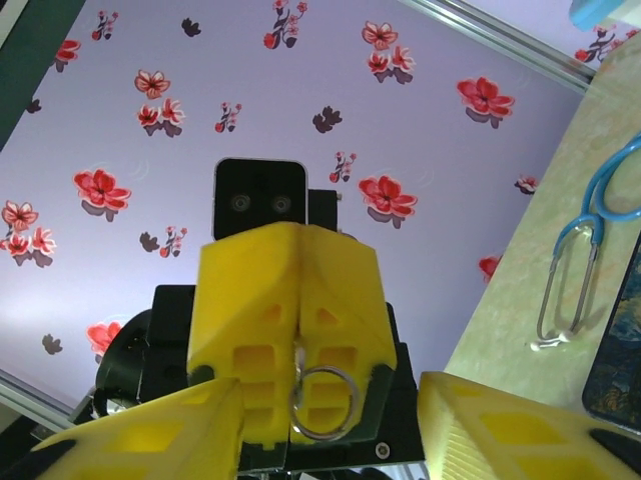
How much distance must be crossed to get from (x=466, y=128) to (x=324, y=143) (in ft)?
0.917

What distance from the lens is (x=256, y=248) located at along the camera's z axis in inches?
3.41

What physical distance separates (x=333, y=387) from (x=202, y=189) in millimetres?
717

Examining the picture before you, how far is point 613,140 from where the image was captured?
524mm

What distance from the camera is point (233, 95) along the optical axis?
2.521 feet

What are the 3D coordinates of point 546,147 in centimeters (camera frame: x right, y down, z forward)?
(43.5, -18.2, 75.5)

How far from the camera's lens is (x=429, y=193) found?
0.754m

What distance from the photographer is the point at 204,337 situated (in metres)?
0.084

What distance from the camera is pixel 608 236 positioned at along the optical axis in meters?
0.436

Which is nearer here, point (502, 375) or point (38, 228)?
point (502, 375)

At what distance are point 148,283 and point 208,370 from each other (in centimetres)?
73.4

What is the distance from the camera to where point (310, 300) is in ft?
0.263

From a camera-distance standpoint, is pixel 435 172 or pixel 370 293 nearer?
pixel 370 293

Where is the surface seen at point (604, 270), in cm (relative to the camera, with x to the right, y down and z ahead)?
(30.3, 3.2, 41.6)

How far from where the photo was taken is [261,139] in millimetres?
765

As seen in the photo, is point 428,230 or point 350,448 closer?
point 350,448

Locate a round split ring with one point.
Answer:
(323,402)

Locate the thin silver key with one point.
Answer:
[296,358]

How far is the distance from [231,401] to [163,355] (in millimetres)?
66
